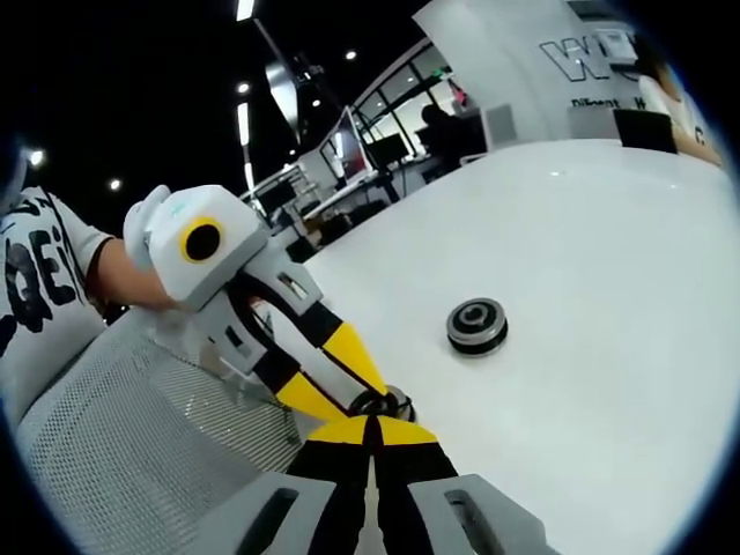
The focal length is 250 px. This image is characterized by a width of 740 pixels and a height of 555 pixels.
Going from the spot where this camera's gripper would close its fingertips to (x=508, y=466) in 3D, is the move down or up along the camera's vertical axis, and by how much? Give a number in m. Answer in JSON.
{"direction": "down", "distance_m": 0.022}

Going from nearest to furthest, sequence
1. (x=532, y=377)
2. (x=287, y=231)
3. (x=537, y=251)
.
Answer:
(x=532, y=377) → (x=537, y=251) → (x=287, y=231)

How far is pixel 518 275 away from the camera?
0.627 feet

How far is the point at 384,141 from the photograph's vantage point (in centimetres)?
223.7

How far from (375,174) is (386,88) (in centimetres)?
340.0

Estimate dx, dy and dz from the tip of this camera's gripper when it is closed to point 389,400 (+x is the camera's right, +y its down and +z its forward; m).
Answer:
(0.006, 0.000, 0.007)

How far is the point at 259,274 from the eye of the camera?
5.66 inches

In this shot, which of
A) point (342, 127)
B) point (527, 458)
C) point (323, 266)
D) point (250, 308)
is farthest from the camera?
point (342, 127)

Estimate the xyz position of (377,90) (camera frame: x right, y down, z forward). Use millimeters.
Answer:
(75, -3148, 2819)

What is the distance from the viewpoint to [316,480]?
5.1 centimetres

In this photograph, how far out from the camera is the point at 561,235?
0.200 meters

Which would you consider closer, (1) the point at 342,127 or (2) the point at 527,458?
(2) the point at 527,458

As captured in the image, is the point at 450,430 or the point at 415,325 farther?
the point at 415,325

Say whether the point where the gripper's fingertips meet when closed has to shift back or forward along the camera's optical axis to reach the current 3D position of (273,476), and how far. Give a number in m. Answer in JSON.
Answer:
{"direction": "back", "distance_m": 0.076}

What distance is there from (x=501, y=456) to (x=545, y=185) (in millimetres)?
434

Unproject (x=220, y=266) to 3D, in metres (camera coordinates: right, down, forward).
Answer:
(-0.085, -0.015, 0.117)

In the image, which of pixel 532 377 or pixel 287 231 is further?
pixel 287 231

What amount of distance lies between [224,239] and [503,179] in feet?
1.798

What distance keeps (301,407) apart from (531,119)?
244.0 cm

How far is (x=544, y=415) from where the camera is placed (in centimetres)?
9.3

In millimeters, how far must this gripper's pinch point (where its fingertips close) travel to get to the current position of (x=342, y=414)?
23

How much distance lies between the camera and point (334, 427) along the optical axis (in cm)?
8.8

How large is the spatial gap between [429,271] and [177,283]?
0.799 feet

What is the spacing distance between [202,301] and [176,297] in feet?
0.074

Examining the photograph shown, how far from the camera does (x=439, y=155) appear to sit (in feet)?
5.821

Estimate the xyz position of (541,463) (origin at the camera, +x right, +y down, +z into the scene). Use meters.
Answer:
(0.080, 0.080, 0.074)

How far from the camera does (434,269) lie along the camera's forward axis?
271 millimetres
